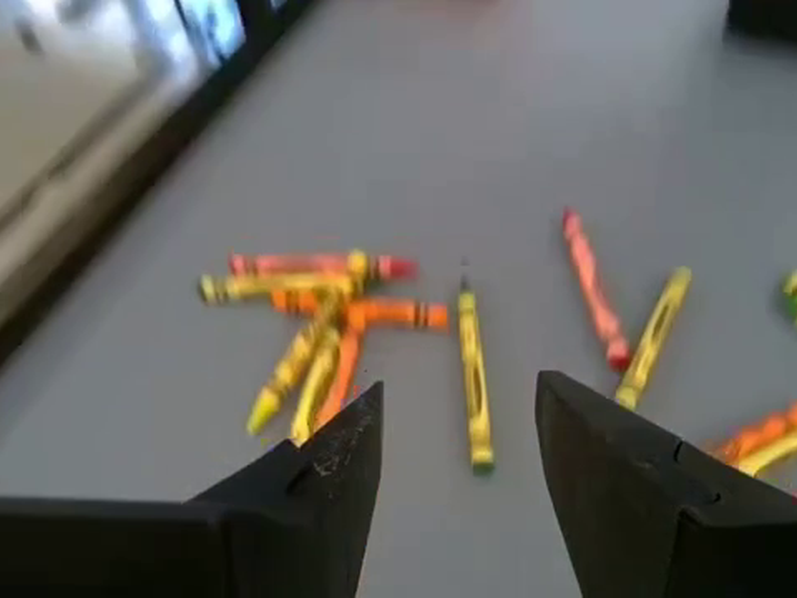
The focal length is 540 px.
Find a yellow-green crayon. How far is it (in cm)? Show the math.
Position in the image: (291, 366)
Endpoints: (249, 433), (337, 294)
Span in the image = √((337 - 249)² + (433 - 294)²) = 165 px
True span ≈ 7.1 cm
Distance = focal length · true span / span in the image = 540 · 7.1 / 165 = 23.2 cm
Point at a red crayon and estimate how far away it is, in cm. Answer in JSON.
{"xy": [605, 321], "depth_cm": 23.6}
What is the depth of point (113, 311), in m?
0.262
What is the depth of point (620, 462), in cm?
6.8
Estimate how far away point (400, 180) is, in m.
0.305
